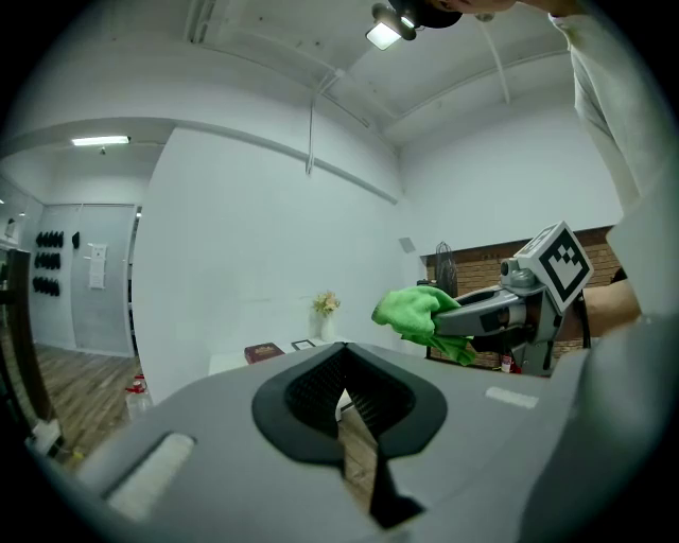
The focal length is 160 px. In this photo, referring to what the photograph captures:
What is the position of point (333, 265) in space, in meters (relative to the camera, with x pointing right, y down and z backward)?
(-0.054, -0.030, -1.222)

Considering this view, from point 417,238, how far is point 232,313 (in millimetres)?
1997

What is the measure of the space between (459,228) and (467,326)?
1.863m

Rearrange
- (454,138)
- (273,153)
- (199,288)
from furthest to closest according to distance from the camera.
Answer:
1. (454,138)
2. (273,153)
3. (199,288)

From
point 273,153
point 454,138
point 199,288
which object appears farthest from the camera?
point 454,138

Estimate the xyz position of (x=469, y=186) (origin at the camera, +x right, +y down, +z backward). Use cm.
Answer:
(143.0, -93.1, -137.7)

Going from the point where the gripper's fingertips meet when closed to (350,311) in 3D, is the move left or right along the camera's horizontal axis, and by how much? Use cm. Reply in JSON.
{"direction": "right", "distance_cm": 7.3}

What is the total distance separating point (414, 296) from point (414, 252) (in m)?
1.938

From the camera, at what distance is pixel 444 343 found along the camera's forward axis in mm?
157

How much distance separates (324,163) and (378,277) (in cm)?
115.2

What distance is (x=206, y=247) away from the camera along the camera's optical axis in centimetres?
70.4

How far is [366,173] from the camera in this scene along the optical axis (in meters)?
1.529

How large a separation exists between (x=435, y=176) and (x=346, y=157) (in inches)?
46.27

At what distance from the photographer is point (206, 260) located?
701mm

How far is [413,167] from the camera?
1892mm

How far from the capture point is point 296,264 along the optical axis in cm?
103.2

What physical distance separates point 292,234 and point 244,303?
0.525 meters

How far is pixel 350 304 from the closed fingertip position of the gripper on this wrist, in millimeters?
1209

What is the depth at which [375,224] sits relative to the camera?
1601mm

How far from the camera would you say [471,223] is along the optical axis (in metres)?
1.396

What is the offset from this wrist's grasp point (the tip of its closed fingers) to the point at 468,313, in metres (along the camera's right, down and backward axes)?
(0.123, -0.008, -0.026)

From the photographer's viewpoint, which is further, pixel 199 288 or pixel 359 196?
pixel 359 196

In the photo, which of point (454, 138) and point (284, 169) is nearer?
point (284, 169)

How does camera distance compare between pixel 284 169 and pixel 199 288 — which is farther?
pixel 284 169

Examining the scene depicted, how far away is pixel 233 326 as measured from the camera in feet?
2.487

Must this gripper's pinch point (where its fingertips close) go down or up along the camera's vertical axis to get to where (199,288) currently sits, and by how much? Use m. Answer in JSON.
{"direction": "down", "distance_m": 0.048}

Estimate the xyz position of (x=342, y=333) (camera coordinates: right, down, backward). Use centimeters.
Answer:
(1.1, 50.5, -120.8)
